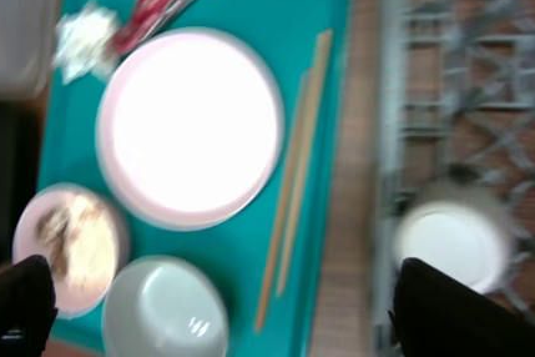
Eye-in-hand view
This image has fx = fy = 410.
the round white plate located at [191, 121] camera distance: 0.397 m
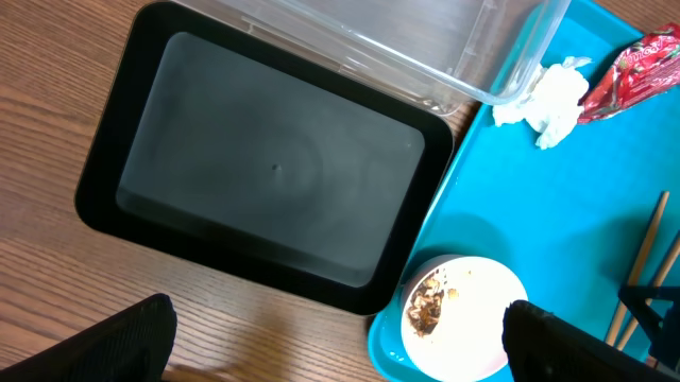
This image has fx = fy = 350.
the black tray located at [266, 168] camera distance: 0.316 m
